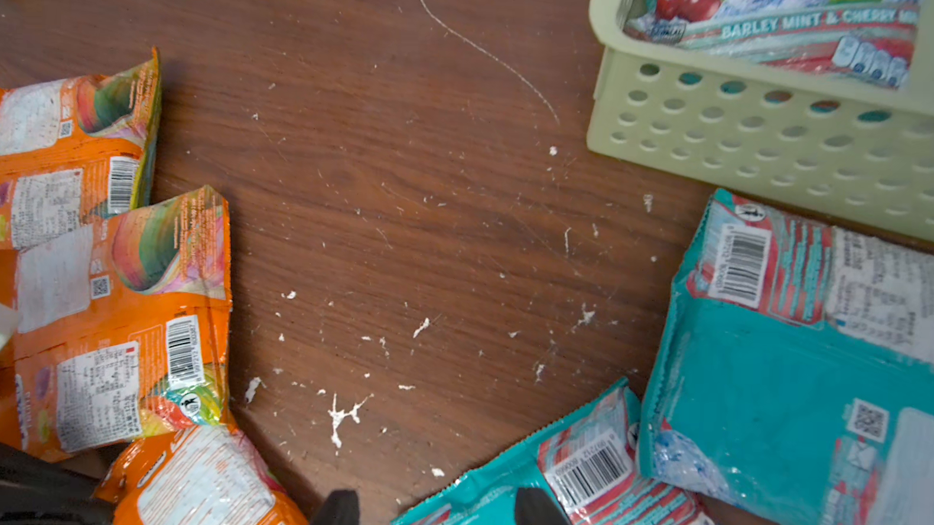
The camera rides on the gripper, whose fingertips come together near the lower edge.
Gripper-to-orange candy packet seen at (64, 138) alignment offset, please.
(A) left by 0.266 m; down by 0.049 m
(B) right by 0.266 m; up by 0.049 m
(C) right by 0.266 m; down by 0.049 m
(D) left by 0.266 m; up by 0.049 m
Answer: D
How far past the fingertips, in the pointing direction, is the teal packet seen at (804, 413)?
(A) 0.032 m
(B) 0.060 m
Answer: B
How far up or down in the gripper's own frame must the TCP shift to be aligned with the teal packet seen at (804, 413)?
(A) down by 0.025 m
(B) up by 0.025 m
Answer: A
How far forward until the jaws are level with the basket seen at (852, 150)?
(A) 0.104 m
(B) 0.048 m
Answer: A
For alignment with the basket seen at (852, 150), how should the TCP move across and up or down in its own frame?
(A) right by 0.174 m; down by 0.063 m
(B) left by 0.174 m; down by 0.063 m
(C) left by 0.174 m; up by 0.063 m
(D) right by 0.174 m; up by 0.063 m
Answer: D
